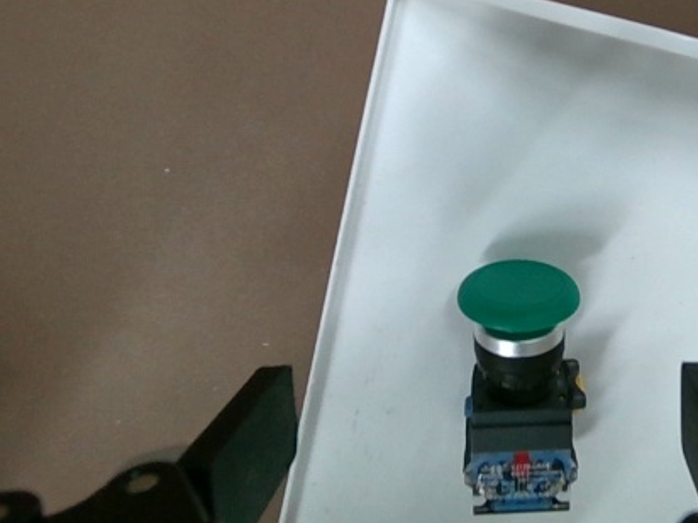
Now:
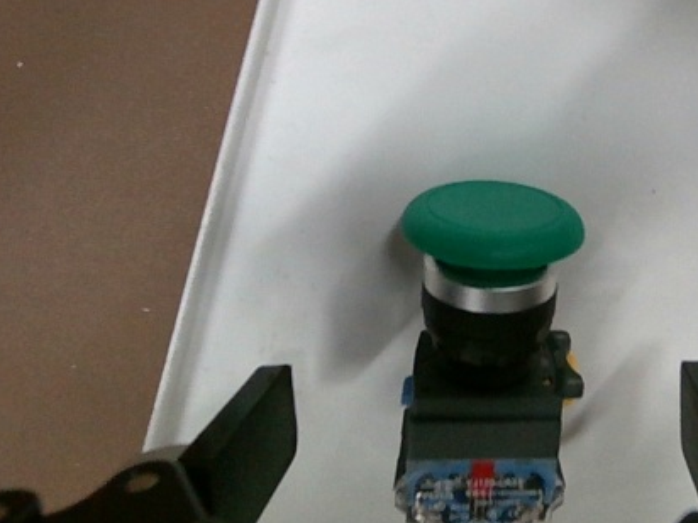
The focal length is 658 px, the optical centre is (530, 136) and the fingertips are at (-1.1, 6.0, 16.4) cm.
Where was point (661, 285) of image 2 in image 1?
[645, 322]
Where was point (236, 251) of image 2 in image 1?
[346, 315]
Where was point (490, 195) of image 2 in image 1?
[515, 276]
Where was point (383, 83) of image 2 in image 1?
[439, 196]
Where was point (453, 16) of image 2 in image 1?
[484, 148]
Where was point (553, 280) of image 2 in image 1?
[560, 331]
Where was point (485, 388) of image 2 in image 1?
[520, 404]
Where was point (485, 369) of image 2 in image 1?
[518, 392]
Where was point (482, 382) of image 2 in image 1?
[518, 400]
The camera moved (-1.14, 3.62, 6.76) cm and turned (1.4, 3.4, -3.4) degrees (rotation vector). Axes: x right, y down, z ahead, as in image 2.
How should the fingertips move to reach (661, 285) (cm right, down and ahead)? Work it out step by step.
Same point in image 1: (645, 322)
Lens distortion: small
With the camera's turn undone = (645, 322) rotated by (-1.4, -3.4, 3.4) degrees = (594, 343)
Parallax in x = 594 - 661 = -67 px
Pixels from centre = 594 - 530 = 64 px
Depth = (focal length * move right - pixels from centre * move ahead) / parallax = (658 * (-1.14) - 64 * 6.76) / (-67) = (-750.12 - 432.64) / (-67) = -1182.76 / (-67) = 17.7 cm
Right of the camera = (x - centre x) * depth / focal length = (661 - 530) * 17.7 / 658 = 3.5 cm
Down from the camera = (y - centre y) * depth / focal length = (285 - 136) * 17.7 / 658 = 4.0 cm
Offset = (right, down, depth) - fingertips = (3.5, 4.0, 17.7) - (-1.1, 6.0, 16.4) = (4.6, -2.0, 1.3) cm
Between the fingers? maybe
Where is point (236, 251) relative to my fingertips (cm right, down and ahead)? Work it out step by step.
Same point in image 1: (346, 315)
Lens distortion: small
With the camera's turn undone = (346, 315) rotated by (-1.4, -3.4, 3.4) degrees = (291, 323)
Parallax in y = 323 - 251 = 72 px
Pixels from centre = 323 - 136 = 187 px
Depth = (focal length * move down - pixels from centre * move ahead) / parallax = (658 * 3.62 - 187 * 6.76) / 72 = (2381.96 - 1264.12) / 72 = 1117.84 / 72 = 15.5 cm
Right of the camera = (x - centre x) * depth / focal length = (236 - 530) * 15.5 / 658 = -6.9 cm
Down from the camera = (y - centre y) * depth / focal length = (251 - 136) * 15.5 / 658 = 2.7 cm
Offset = (right, down, depth) - fingertips = (-6.9, 2.7, 15.5) - (-1.1, 6.0, 16.4) = (-5.8, -3.3, -0.9) cm
Between the fingers? no
